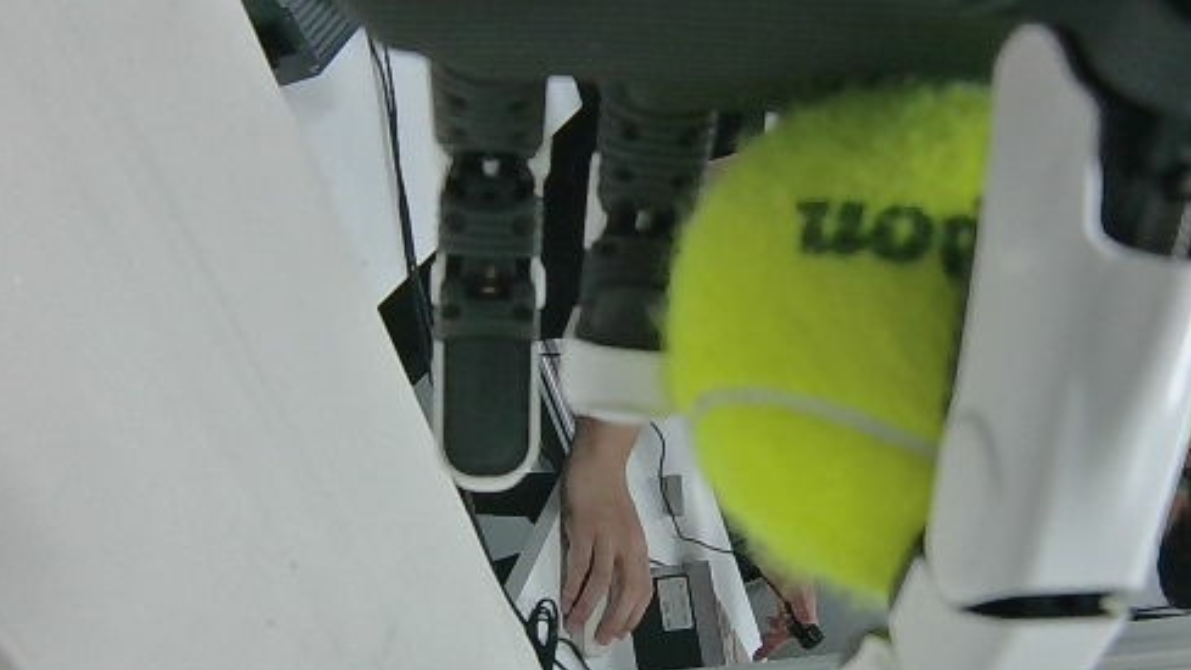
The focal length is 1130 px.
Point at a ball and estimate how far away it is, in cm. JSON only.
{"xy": [848, 330], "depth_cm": 10.1}
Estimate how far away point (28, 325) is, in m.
0.381
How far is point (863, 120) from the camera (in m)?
0.101
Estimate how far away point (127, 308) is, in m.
0.425
